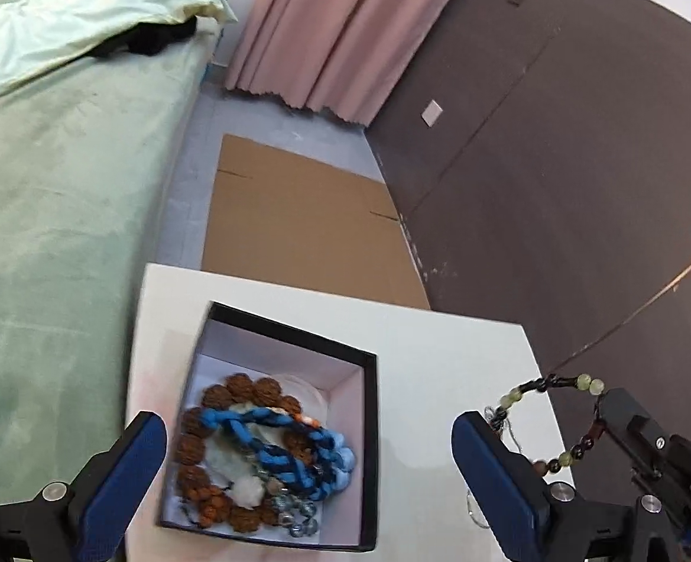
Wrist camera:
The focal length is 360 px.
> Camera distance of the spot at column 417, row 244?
Approximately 1.261 m.
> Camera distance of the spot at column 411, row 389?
Approximately 0.298 m.
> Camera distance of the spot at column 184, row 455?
Approximately 0.163 m.
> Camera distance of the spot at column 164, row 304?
Approximately 0.230 m.
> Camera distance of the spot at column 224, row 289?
Approximately 0.264 m.
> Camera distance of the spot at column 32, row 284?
Approximately 0.182 m.
